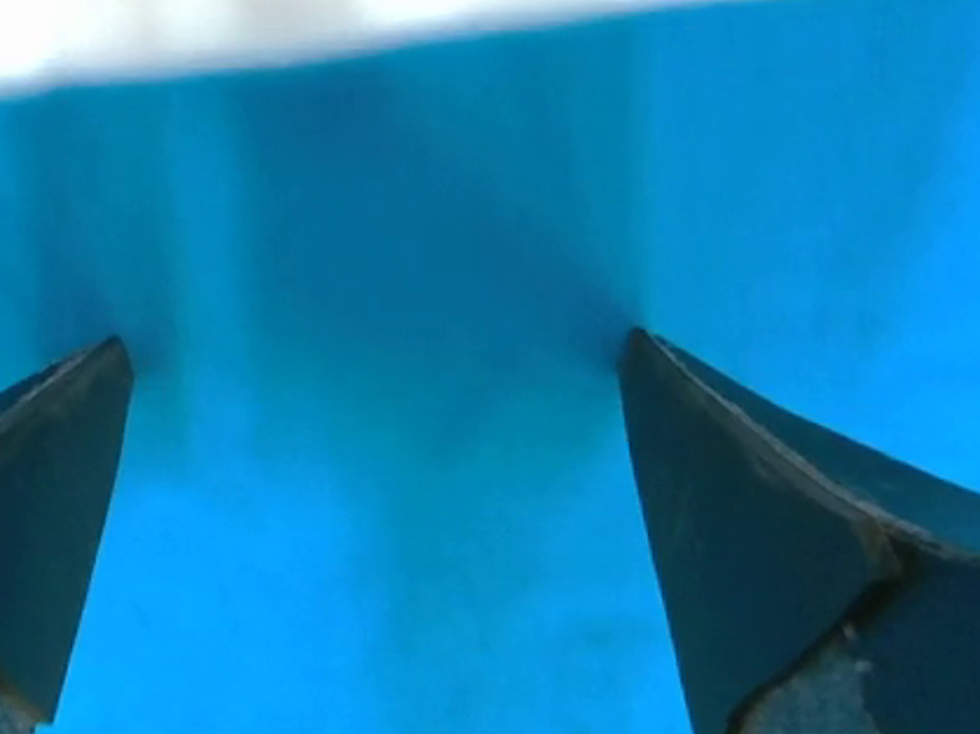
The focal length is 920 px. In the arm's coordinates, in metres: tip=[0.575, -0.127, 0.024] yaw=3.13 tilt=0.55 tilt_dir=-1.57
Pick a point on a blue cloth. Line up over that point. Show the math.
Blue cloth: at (375, 269)
Where the gripper would land: (370, 350)
Offset right in the image ≈ 0.001 m
Offset up in the image ≈ 0.015 m
Image right, in the arm's axes = (cos(yaw), sin(yaw)) = (cos(3.13), sin(3.13)) = (-1.000, 0.012)
Image up, in the arm's axes = (-sin(yaw), cos(yaw)) = (-0.012, -1.000)
Move = offset right * image right + offset up * image up = 0.001 * (-1.000, 0.012) + 0.015 * (-0.012, -1.000) = (-0.001, -0.015) m
Goal = tip + move = (0.575, -0.127) + (-0.001, -0.015) = (0.574, -0.142) m
Length of the move = sqrt((-0.001)^2 + (-0.015)^2) = 0.015 m
Already lined up (within 0.02 m)? 0.015 < 0.02, so yes
